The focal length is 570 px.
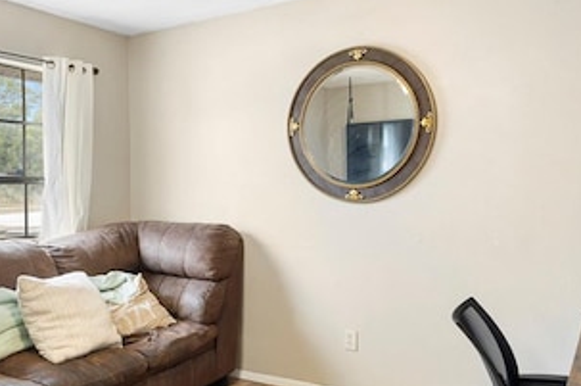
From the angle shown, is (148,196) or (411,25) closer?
(411,25)

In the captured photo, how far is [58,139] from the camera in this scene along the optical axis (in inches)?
142

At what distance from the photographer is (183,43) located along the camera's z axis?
400cm

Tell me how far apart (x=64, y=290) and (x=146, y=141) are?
166cm

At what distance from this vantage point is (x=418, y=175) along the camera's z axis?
10.4ft

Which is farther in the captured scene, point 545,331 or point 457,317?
point 545,331

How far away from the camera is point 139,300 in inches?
130

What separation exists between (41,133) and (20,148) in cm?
18

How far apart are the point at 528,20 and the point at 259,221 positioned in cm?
191

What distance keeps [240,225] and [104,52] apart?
1634mm

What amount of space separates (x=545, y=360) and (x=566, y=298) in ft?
1.06

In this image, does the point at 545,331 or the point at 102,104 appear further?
the point at 102,104

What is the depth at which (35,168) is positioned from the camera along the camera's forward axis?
3.62m

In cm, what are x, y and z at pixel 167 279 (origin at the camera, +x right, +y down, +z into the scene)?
(-81, 56, 365)

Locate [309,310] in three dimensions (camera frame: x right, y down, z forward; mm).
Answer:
(109, 725, 3536)

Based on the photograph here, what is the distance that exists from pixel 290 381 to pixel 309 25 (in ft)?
7.30

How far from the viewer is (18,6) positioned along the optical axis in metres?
3.47

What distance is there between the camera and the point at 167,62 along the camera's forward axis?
4.08 meters

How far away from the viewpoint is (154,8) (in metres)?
3.61

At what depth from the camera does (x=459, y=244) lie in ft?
10.1

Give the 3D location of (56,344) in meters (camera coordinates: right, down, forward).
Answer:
(-1.11, 0.71, 2.61)

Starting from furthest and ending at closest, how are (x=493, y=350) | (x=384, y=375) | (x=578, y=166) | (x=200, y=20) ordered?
(x=200, y=20) → (x=384, y=375) → (x=578, y=166) → (x=493, y=350)

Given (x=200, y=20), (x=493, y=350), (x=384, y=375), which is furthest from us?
(x=200, y=20)
